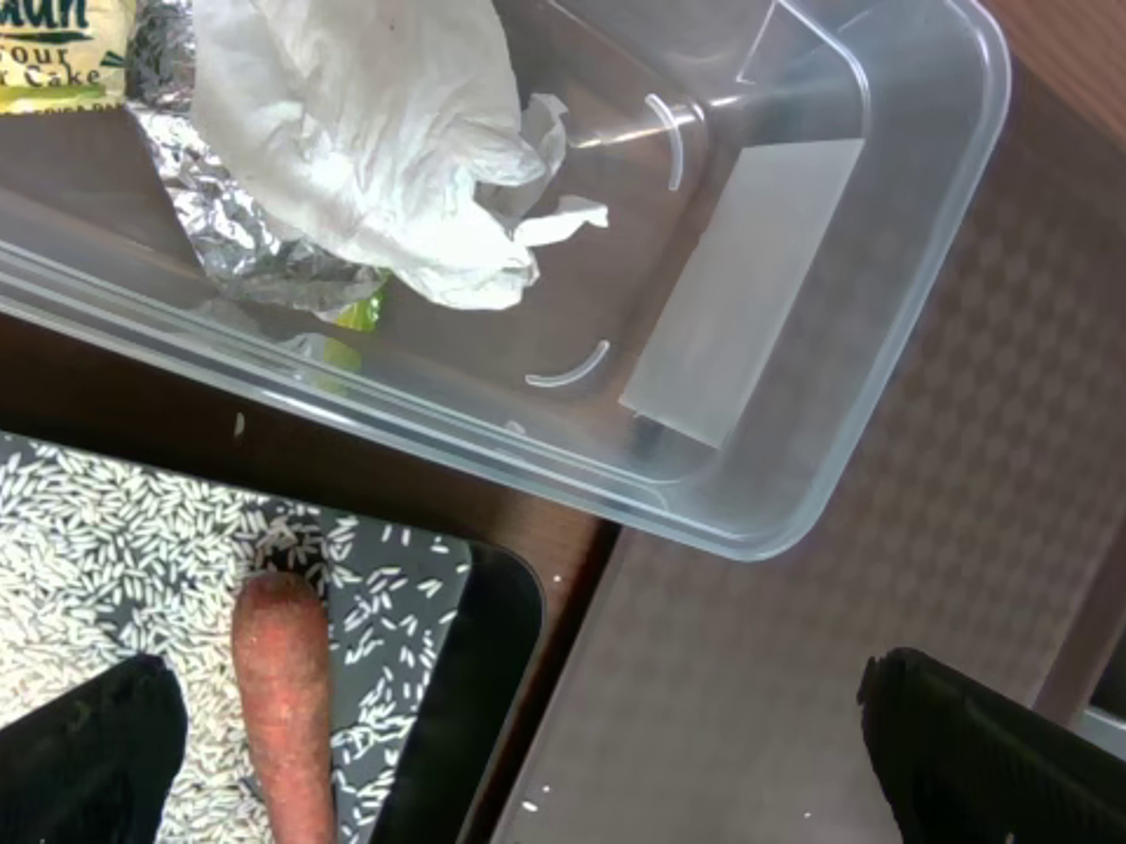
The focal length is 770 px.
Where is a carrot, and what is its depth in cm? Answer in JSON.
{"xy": [280, 624], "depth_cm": 21.1}
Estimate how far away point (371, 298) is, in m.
0.222
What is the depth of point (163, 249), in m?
0.200
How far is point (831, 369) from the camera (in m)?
0.184
